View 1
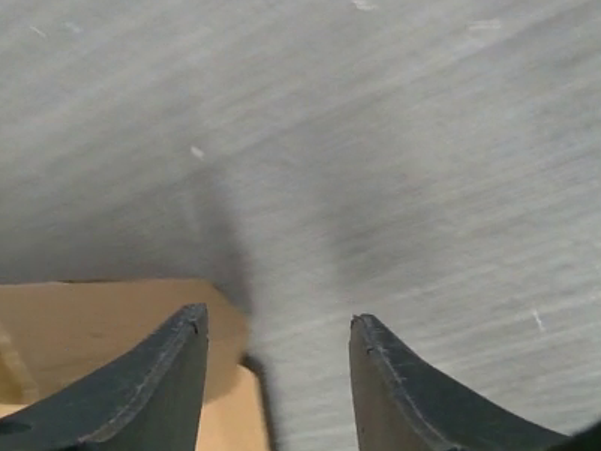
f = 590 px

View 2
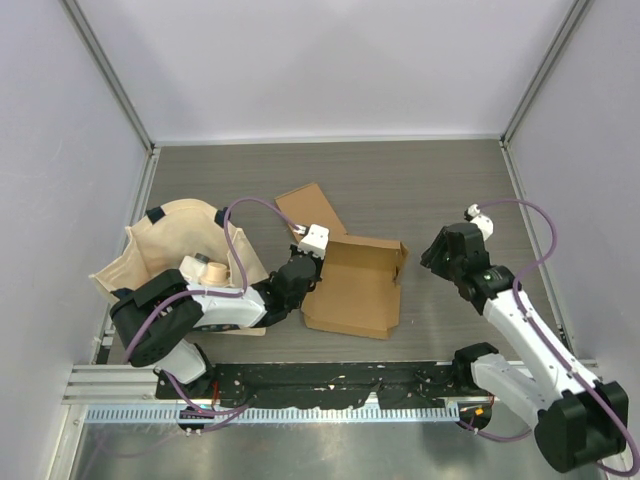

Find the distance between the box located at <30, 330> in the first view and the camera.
6.1 inches
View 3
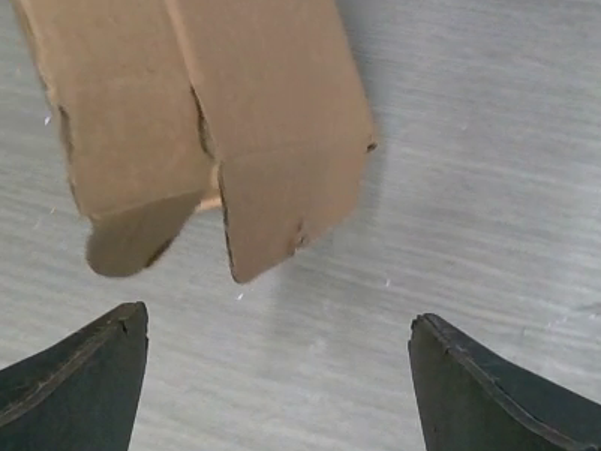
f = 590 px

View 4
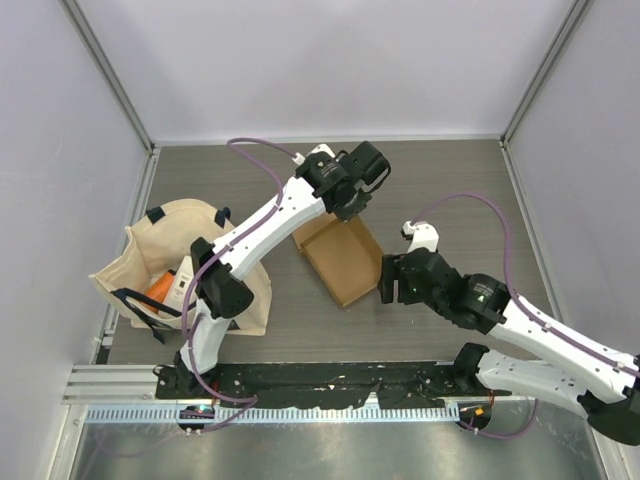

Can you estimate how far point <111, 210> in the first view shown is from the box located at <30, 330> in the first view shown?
5.3 inches
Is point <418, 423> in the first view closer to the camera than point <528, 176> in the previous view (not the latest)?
Yes
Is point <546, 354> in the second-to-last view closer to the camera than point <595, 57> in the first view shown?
No
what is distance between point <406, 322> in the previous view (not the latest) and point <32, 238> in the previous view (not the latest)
8.2 inches
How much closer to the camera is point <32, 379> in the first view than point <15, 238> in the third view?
7.0 inches
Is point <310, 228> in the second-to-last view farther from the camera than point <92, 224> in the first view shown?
No
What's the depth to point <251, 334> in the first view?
10.4 inches
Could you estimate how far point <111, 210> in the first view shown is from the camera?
11.2 inches
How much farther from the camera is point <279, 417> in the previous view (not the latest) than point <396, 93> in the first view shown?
2.5 inches
